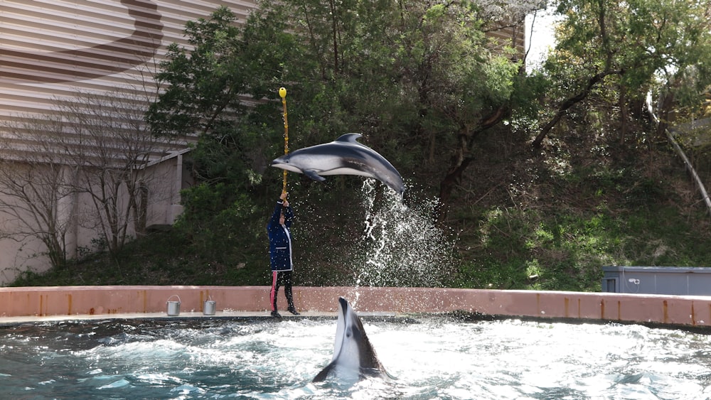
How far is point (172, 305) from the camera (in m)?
10.781
